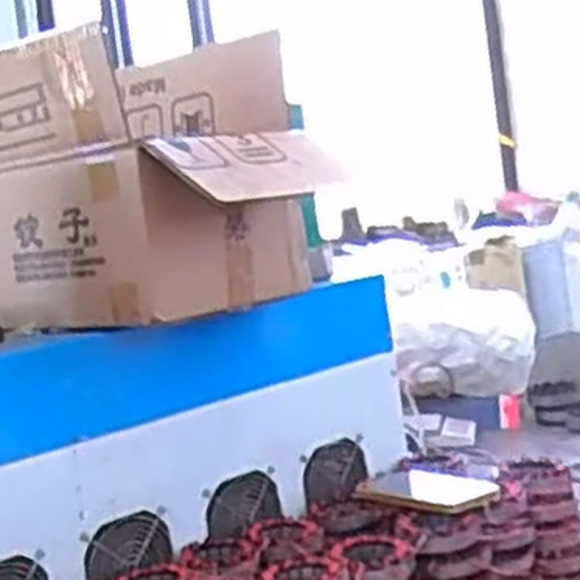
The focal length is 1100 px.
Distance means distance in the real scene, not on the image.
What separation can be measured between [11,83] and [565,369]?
178.2 cm

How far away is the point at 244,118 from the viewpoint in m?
1.293

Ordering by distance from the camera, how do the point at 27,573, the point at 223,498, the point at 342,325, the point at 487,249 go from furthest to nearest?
the point at 487,249 → the point at 342,325 → the point at 223,498 → the point at 27,573

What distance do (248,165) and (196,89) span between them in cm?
29.6

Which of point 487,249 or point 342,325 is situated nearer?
point 342,325

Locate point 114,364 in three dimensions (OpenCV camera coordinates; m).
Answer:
(-0.184, 0.078, 1.142)

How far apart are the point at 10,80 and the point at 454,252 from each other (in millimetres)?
1772

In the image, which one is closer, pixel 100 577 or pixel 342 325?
pixel 100 577

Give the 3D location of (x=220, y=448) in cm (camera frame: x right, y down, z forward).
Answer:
(-8.0, 18.1, 125.4)

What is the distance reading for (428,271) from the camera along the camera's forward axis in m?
2.665

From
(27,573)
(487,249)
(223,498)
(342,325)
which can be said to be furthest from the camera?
(487,249)

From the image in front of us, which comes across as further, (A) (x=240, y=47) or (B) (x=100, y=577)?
(A) (x=240, y=47)

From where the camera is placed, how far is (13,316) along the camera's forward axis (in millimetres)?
1228

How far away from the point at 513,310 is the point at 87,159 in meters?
1.577

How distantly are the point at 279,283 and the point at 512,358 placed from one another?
1321mm

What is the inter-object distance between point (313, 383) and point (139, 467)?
281mm

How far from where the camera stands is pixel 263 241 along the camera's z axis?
3.941ft

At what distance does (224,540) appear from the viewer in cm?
123.2

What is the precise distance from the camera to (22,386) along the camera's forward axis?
42.05 inches

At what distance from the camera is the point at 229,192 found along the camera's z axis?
104.9 centimetres

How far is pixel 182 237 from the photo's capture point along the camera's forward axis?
1112mm

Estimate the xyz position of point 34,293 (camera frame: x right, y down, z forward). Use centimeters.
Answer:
(-28.3, 0.4, 120.0)

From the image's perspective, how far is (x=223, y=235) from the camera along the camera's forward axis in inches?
45.44
